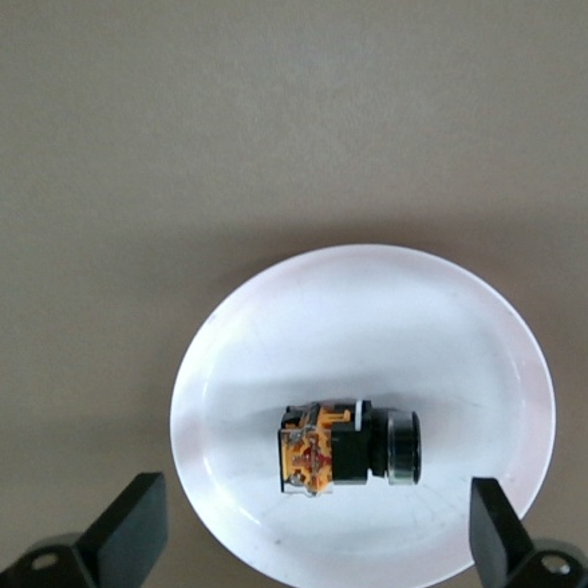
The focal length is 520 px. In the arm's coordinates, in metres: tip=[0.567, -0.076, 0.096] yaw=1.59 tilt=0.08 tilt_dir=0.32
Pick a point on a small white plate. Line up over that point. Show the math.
Small white plate: pixel (390, 326)
Going straight down, the gripper lands at: (328, 381)
Gap right in the picture ≈ 0.031 m
Gap up in the picture ≈ 0.028 m
Picture right, in the arm's axes = (cos(yaw), sin(yaw)) = (cos(1.59), sin(1.59)) = (-0.019, 1.000)
Picture up, in the arm's axes = (-sin(yaw), cos(yaw)) = (-1.000, -0.019)
Move = gap right × picture right + gap up × picture up = 0.031 × (-0.019, 1.000) + 0.028 × (-1.000, -0.019) = (-0.029, 0.030) m
Target = tip + move = (0.567, -0.076) + (-0.029, 0.030) = (0.538, -0.046) m
Distance to move = √((-0.029)² + 0.030²) = 0.042 m
Already lined up (within 0.02 m)? 0.042 ≥ 0.02, so no
